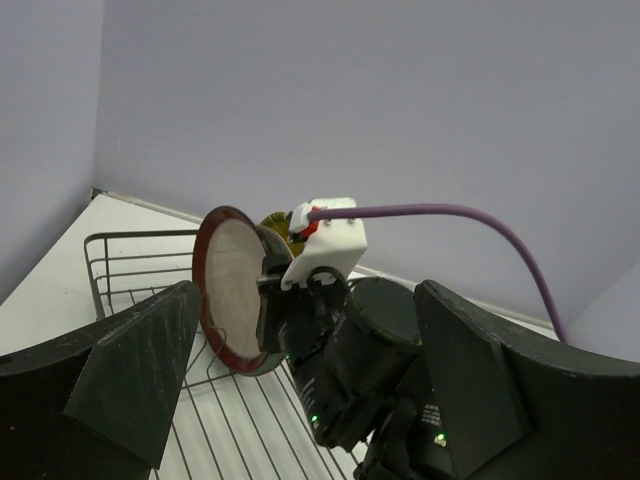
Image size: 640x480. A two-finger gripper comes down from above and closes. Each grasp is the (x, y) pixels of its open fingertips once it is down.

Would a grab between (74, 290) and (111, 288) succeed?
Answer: Yes

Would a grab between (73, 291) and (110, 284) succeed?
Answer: Yes

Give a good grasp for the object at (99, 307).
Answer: [[80, 290], [105, 286]]

